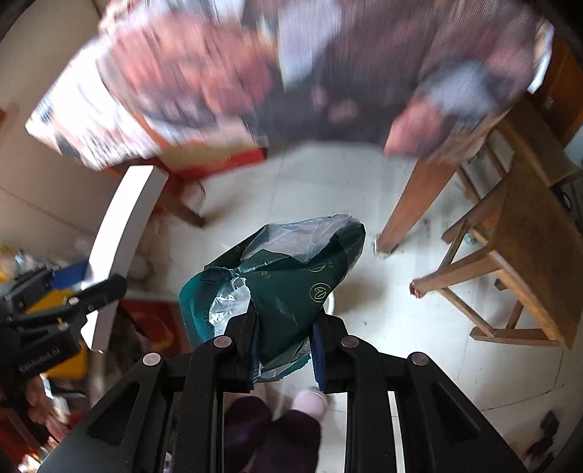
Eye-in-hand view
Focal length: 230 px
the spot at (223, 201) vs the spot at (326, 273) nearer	the spot at (326, 273)
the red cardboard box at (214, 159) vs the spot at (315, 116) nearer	the spot at (315, 116)
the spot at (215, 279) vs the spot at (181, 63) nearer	the spot at (215, 279)
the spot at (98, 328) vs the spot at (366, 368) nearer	the spot at (366, 368)
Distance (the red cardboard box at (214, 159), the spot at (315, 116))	70 centimetres
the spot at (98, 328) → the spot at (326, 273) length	17 centimetres
